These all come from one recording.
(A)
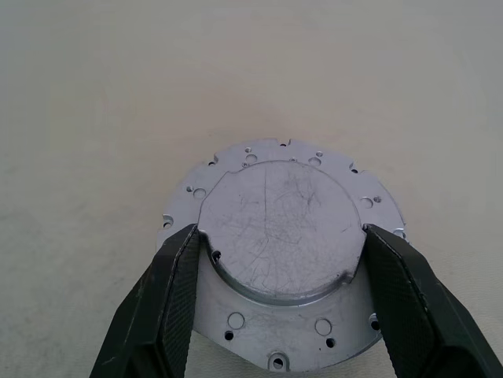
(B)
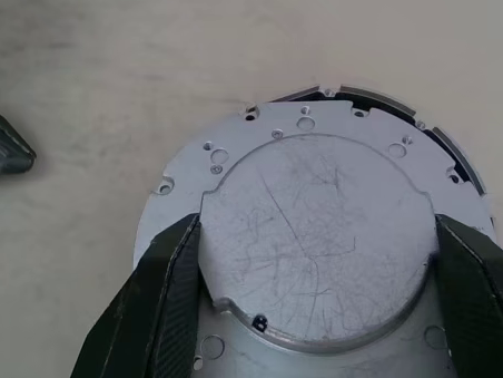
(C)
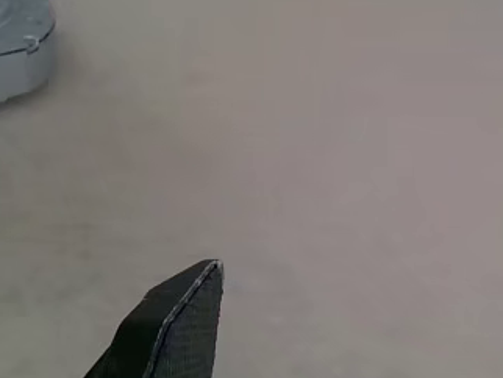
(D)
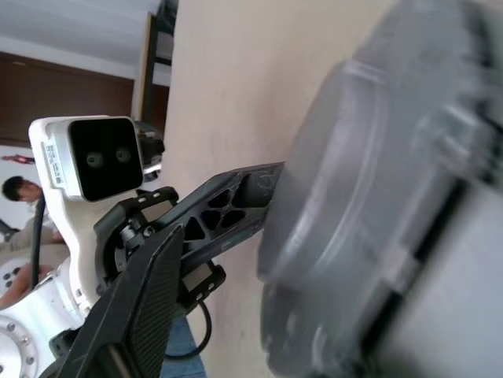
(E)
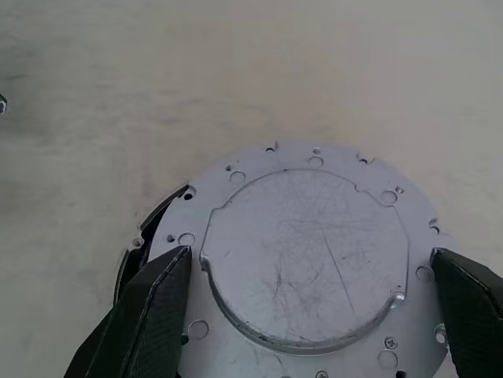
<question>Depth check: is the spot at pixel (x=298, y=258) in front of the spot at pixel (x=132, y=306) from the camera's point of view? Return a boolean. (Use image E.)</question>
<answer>False</answer>
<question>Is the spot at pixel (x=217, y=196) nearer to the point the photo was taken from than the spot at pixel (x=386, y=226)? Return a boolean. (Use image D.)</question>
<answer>False</answer>
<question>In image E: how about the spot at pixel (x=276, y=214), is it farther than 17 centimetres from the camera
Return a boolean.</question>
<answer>False</answer>
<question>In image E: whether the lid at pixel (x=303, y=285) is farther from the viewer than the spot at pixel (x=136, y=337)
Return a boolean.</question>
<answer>True</answer>
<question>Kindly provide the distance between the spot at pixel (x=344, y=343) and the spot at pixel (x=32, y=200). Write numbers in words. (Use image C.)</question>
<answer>Fourteen centimetres</answer>
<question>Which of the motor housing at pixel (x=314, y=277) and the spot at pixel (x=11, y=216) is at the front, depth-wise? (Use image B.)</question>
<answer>The motor housing at pixel (x=314, y=277)</answer>
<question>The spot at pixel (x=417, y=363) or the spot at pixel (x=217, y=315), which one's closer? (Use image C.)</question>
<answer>The spot at pixel (x=217, y=315)</answer>
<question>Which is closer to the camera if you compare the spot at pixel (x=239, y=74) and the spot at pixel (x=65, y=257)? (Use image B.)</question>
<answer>The spot at pixel (x=65, y=257)</answer>
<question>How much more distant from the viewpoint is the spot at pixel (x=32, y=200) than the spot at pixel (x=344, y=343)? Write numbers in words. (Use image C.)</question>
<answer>Four centimetres</answer>
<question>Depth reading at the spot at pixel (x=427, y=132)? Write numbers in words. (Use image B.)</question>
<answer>Thirteen centimetres</answer>
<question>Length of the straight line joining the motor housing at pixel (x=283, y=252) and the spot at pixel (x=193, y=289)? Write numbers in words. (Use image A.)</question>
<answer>Three centimetres</answer>
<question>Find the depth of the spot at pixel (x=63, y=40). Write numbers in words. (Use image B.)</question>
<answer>Nineteen centimetres</answer>
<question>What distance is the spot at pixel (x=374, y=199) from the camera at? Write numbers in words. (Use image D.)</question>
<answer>Eight centimetres</answer>
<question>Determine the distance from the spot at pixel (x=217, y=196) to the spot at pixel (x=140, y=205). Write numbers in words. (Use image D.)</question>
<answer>Five centimetres</answer>
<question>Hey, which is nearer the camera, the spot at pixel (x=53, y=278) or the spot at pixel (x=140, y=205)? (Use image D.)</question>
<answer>The spot at pixel (x=140, y=205)</answer>
